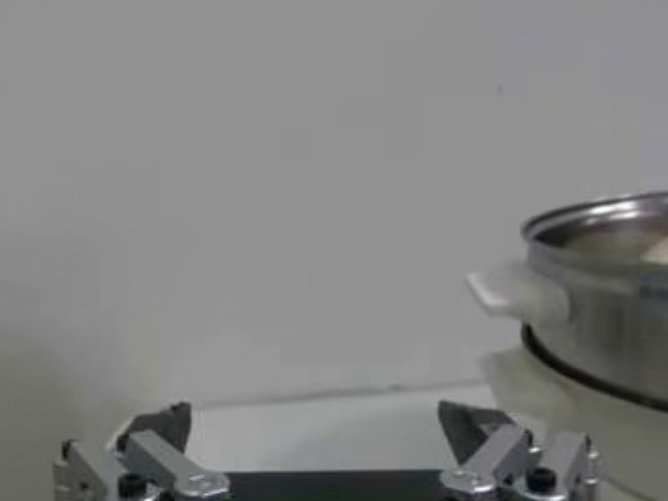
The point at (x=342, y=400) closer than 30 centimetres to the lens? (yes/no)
No.
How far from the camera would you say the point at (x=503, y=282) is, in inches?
Roughly 15.6 inches.
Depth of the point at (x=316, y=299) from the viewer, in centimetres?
Roughly 72.3 centimetres.
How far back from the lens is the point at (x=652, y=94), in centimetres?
Roughly 68.8 centimetres.
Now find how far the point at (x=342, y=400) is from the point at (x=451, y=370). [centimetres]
Roughly 13.3 centimetres.
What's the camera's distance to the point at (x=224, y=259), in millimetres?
Roughly 712 millimetres.
